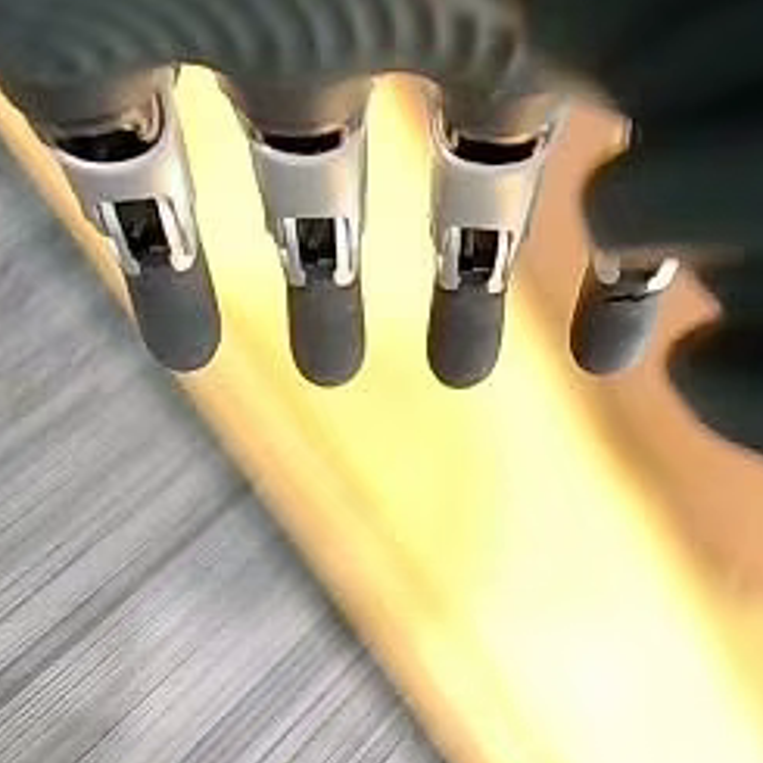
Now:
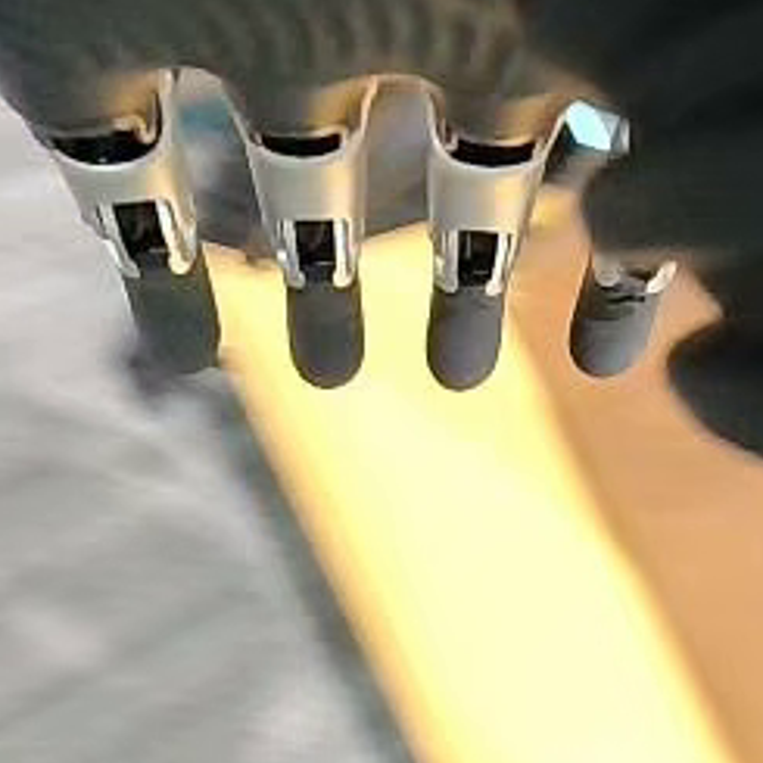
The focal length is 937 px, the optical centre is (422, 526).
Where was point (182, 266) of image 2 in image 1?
on the gripper
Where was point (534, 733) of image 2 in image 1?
hidden
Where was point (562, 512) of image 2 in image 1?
out of view
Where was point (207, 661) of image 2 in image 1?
out of view
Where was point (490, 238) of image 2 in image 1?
on the gripper
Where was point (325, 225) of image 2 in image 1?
on the gripper
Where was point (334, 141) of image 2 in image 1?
on the gripper
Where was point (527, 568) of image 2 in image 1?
out of view
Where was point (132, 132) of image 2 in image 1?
on the gripper
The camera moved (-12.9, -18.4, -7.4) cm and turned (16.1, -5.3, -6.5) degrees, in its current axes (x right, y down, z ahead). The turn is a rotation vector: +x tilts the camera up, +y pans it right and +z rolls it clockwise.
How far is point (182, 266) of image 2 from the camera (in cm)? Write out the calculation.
Same point in image 1: it moves with the camera, so can't triangulate
Depth ≈ 15.0 cm
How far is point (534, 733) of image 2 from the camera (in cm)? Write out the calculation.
Same point in image 1: hidden, so can't triangulate
Depth ≈ 49.6 cm
